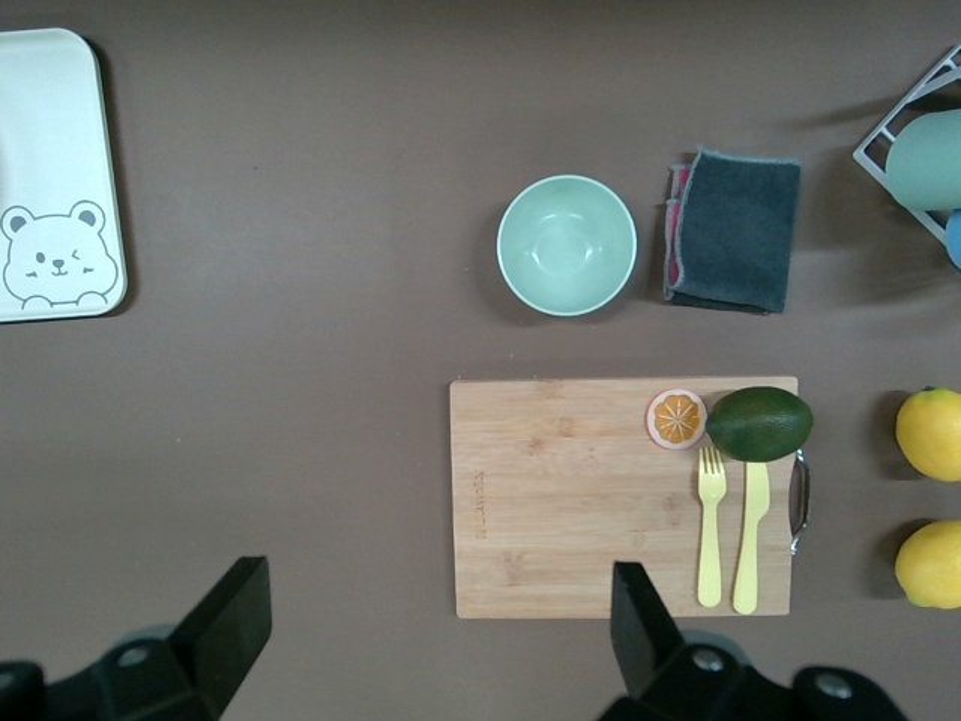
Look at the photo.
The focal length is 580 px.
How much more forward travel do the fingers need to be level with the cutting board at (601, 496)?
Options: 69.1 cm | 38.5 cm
38.5 cm
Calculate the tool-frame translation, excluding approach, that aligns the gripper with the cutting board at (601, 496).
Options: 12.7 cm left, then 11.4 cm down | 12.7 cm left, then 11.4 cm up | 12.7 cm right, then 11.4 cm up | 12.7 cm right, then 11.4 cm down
12.7 cm right, then 11.4 cm down
